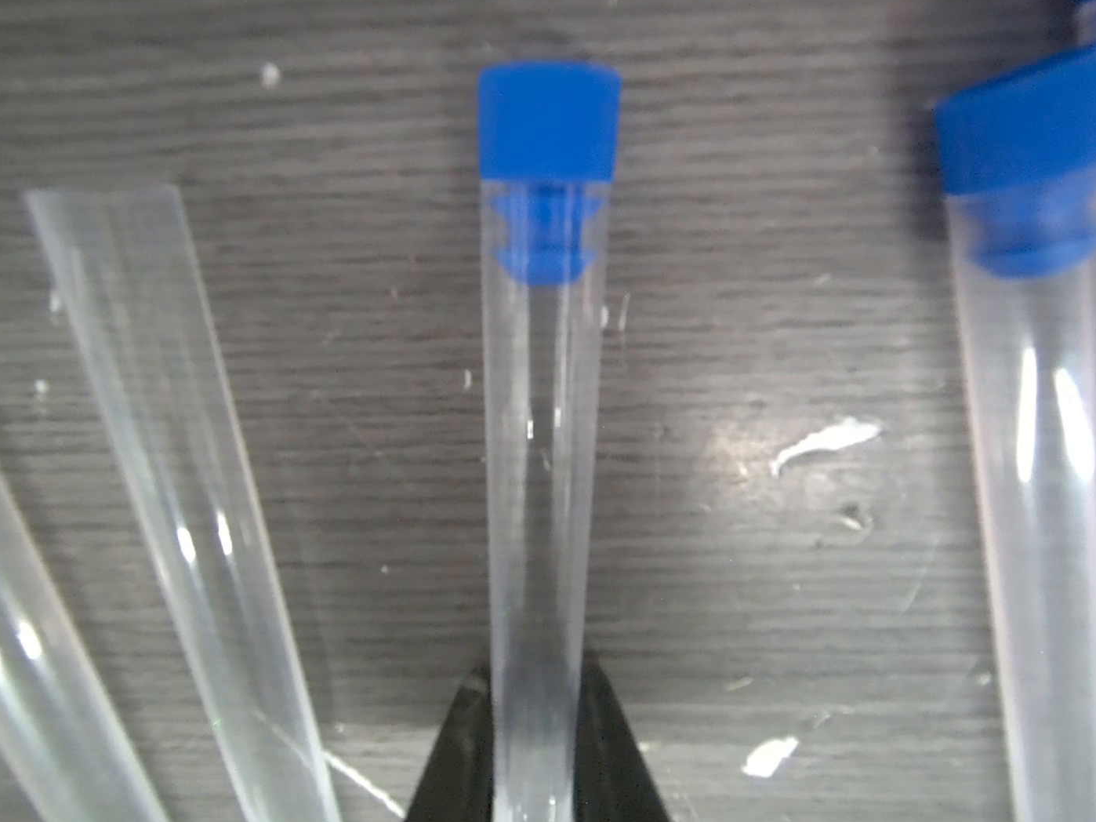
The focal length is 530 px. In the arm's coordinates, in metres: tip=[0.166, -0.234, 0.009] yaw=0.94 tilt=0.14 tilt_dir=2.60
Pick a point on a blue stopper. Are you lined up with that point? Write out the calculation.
Blue stopper: at (1030, 130)
Spot straight below the gripper: (518, 706)
Gap right in the image ~ 0.056 m
Gap up in the image ~ 0.086 m
Image right, in the arm's axes = (cos(yaw), sin(yaw)) = (cos(0.94), sin(0.94)) = (0.590, 0.808)
Image up, in the arm's axes = (-sin(yaw), cos(yaw)) = (-0.808, 0.590)
Move = gap right * image right + gap up * image up = 0.056 * (0.590, 0.808) + 0.086 * (-0.808, 0.590) = (-0.036, 0.096) m
Target = tip + move = (0.166, -0.234) + (-0.036, 0.096) = (0.130, -0.138) m
Distance to move = sqrt((-0.036)**2 + 0.096**2) = 0.103 m
Lined up (within 0.02 m)? 0.103 >= 0.02, so no
